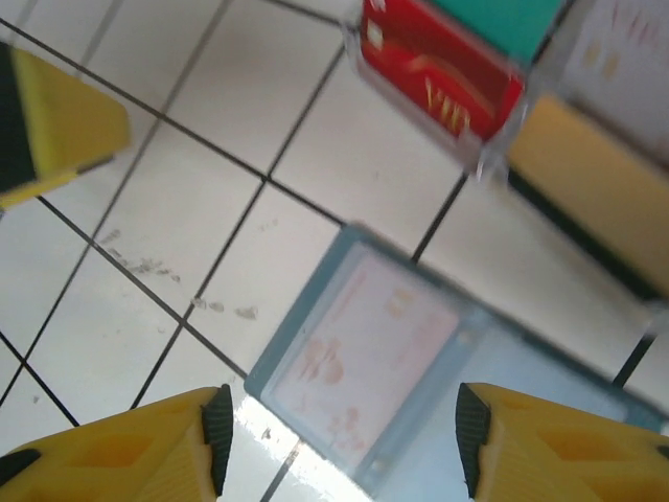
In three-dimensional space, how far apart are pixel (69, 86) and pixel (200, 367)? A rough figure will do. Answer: 16 centimeters
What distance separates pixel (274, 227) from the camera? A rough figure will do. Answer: 24 centimeters
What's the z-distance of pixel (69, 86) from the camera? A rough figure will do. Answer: 12 centimeters
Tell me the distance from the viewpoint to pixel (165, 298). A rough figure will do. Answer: 26 centimeters
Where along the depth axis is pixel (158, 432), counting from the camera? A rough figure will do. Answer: 7 centimeters
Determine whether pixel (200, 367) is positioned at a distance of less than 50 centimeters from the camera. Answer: yep
